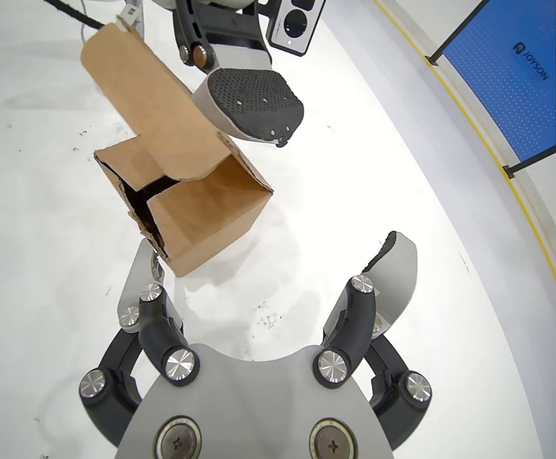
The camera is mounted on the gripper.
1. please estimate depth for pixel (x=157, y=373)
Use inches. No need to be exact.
6 inches.
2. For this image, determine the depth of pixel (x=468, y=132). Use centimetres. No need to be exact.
I'd estimate 178 centimetres.
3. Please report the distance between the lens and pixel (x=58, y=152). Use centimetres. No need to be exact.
Depth: 20 centimetres.
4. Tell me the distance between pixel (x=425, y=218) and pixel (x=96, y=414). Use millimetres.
roughly 369 millimetres
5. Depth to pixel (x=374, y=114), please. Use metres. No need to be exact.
It's roughly 0.33 metres from the lens.
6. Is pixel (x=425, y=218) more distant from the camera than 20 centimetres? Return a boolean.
True
